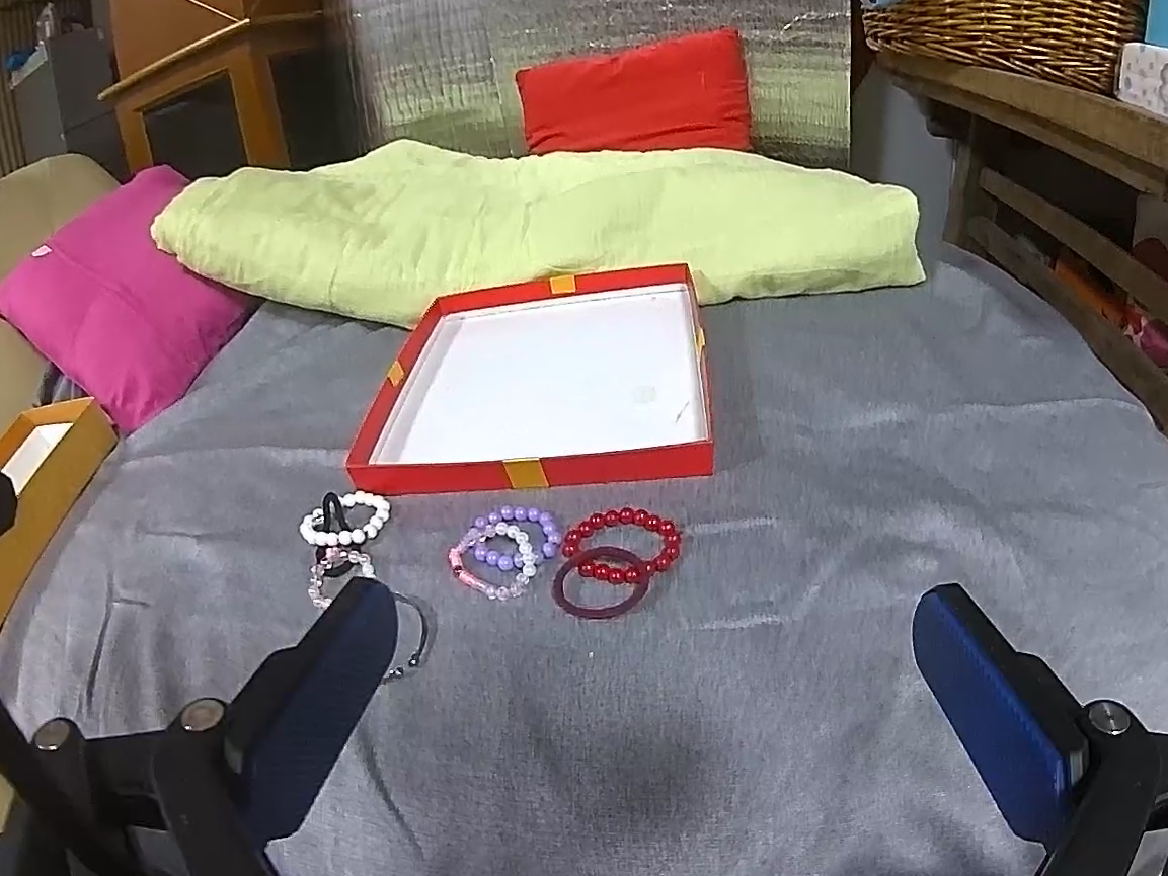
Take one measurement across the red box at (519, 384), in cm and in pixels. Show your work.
True size ≈ 28.0 cm
Opposite edges: (375, 397), (706, 368)
Apparent size = √((706 − 375)² + (397 − 368)²) = 332 px
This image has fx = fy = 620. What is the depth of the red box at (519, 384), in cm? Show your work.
Depth = focal length × true size / apparent size = 620 × 28.0 / 332 = 52.3 cm
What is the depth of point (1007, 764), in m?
0.068
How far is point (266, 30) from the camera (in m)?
0.823
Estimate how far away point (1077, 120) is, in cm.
44.6
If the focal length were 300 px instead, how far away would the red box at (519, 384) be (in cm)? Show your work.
Depth = focal length × true size / apparent size = 300 × 28.0 / 332 = 25.3 cm
